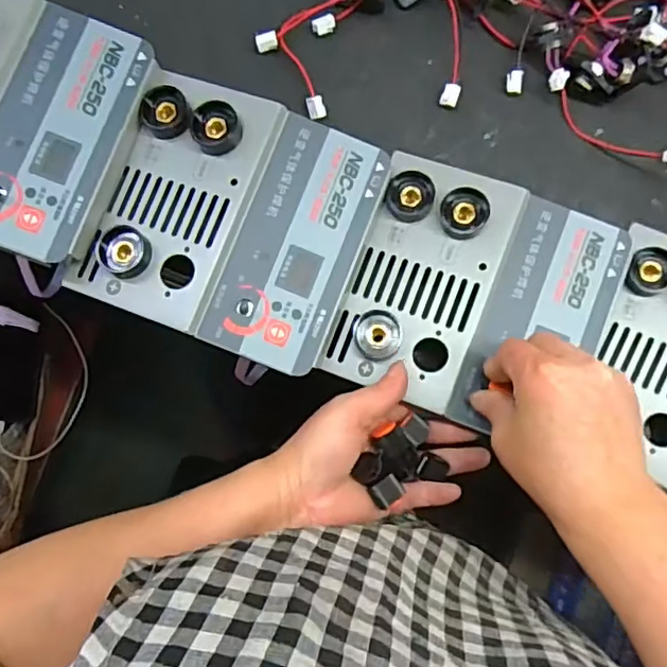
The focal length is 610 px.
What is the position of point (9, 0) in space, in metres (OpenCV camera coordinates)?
(-0.201, -0.206, 0.376)

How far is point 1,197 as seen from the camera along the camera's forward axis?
359 millimetres

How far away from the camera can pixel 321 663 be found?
0.190 metres

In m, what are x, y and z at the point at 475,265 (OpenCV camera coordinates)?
(0.090, -0.043, 0.397)

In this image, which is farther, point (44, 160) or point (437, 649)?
point (44, 160)

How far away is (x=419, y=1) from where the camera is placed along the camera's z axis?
448mm

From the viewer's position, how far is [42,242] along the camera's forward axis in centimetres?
36.0

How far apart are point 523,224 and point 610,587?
0.222 meters

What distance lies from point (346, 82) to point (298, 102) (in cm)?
4.1

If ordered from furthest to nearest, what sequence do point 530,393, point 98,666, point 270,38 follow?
point 270,38 → point 530,393 → point 98,666

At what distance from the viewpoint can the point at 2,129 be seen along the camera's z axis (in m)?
0.366

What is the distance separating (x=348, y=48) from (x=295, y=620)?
1.255 feet

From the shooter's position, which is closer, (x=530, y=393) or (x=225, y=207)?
(x=530, y=393)

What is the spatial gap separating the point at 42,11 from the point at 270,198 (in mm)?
184

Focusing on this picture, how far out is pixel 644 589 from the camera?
271 millimetres

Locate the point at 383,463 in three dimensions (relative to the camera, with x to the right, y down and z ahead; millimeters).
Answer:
(30, 79, 370)

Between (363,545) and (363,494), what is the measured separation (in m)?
0.095

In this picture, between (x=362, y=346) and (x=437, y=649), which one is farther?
(x=362, y=346)

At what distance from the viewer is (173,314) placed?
1.204 feet

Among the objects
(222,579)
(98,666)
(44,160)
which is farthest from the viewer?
(44,160)

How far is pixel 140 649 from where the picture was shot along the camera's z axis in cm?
18.6

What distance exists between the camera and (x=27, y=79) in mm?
373

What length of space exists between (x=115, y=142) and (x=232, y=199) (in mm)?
83
